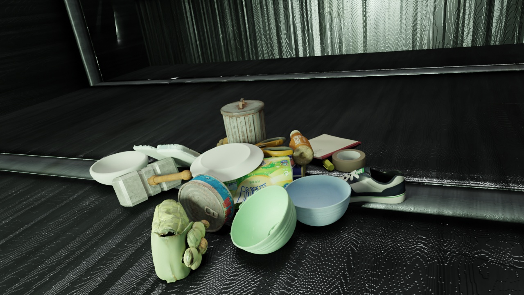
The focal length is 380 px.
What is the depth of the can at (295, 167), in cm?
105.4
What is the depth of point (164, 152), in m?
1.104
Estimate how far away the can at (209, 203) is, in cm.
86.2
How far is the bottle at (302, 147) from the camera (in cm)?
106.0
